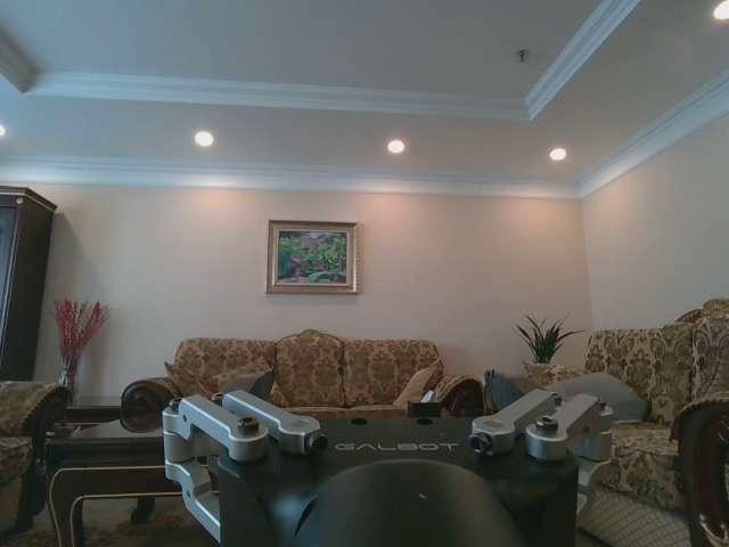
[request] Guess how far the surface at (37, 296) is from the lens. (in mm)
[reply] about 3493 millimeters
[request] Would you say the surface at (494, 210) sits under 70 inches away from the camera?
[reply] nope
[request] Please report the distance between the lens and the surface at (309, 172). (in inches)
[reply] about 159 inches
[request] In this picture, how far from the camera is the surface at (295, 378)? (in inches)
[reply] about 133 inches
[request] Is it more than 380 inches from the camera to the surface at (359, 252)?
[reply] nope
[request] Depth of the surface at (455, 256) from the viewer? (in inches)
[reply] about 160 inches
